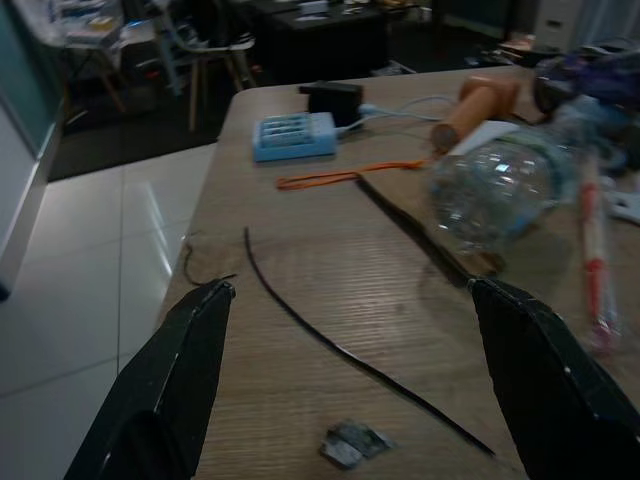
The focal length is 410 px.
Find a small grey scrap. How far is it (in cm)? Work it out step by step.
Pixel: (351, 444)
Edges: (327, 432), (373, 457)
Size in pixels = √((373 - 327)² + (457 - 432)²) = 52 px
Actual size ≈ 2.3 cm
Distance = focal length · actual size / size in pixels = 410 · 2.3 / 52 = 18.1 cm
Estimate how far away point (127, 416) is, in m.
0.065
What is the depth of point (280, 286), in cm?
26.6
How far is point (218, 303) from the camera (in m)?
0.098
